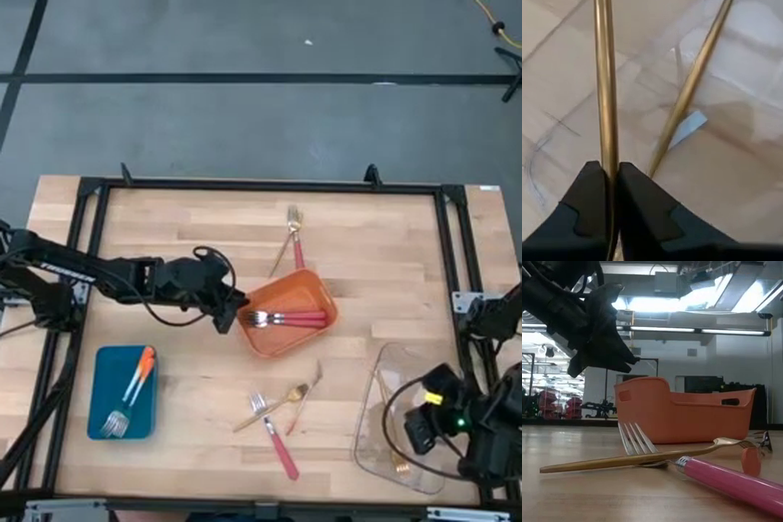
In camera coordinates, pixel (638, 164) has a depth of 23.2cm.
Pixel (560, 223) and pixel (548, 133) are 19.5cm apart.
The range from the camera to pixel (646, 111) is 23.1cm.
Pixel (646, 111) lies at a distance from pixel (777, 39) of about 9.1cm.
